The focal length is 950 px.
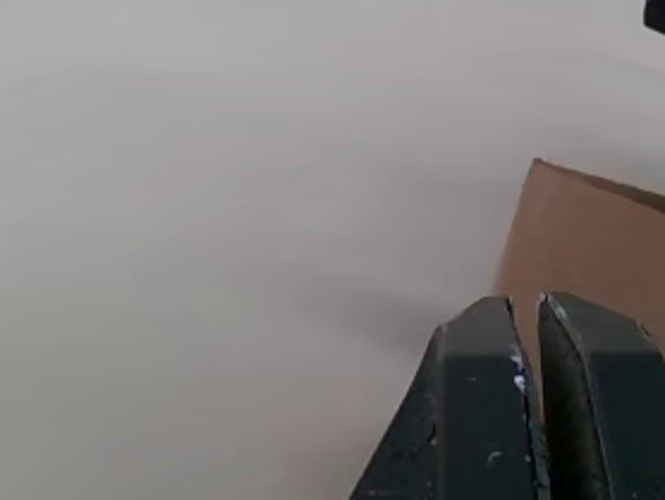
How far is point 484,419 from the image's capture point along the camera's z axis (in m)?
0.069

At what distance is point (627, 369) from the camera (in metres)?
0.072

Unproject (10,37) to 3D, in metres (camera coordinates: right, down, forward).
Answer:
(-0.085, -0.057, 0.262)

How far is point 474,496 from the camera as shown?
0.206ft

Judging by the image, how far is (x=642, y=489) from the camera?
0.062m

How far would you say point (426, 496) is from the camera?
0.214ft

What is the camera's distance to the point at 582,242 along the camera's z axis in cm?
10.9

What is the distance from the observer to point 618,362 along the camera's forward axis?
73mm

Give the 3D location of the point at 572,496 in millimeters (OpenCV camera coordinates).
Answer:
(18, 18, 68)

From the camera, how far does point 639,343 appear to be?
0.251ft

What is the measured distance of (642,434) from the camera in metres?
0.066

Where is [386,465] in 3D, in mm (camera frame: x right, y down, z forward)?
(4, 16, 70)
